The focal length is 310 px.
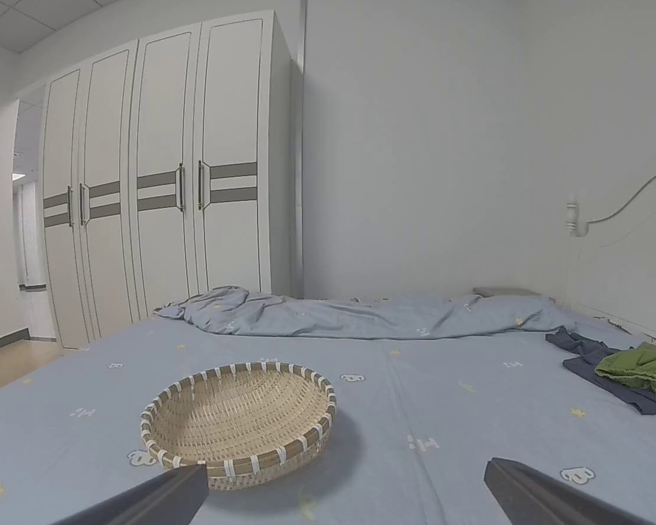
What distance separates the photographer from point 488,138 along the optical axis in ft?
5.977

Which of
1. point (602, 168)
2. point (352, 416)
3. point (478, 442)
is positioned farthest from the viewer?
point (602, 168)

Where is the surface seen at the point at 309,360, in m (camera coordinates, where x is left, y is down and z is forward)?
(0.047, 0.236, 0.711)

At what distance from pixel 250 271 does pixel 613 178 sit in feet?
5.717

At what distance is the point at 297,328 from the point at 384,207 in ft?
3.992

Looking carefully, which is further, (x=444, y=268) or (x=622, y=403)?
(x=444, y=268)

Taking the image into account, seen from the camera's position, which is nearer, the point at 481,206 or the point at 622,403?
the point at 622,403

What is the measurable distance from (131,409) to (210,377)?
18.4 centimetres

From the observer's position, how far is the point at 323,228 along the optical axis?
1950 millimetres

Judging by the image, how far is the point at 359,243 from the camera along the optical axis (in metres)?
1.939

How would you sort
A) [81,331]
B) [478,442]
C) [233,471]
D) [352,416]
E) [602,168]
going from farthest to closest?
[81,331], [602,168], [352,416], [478,442], [233,471]

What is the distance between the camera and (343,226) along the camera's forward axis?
194.0cm

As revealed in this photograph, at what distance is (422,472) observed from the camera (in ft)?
1.045

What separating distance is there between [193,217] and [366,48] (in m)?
1.545

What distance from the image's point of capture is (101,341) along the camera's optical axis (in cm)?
85.5

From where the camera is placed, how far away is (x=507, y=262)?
6.076 ft

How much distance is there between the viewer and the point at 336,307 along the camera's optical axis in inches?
40.43

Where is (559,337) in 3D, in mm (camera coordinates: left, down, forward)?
(-735, 211, 790)

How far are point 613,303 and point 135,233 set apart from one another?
231.9 centimetres

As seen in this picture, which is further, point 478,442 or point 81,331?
point 81,331

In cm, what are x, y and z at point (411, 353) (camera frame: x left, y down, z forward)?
(-22.0, 23.3, 75.4)

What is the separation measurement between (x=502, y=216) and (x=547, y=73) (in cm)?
97.3

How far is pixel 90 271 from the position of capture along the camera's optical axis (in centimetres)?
155.3
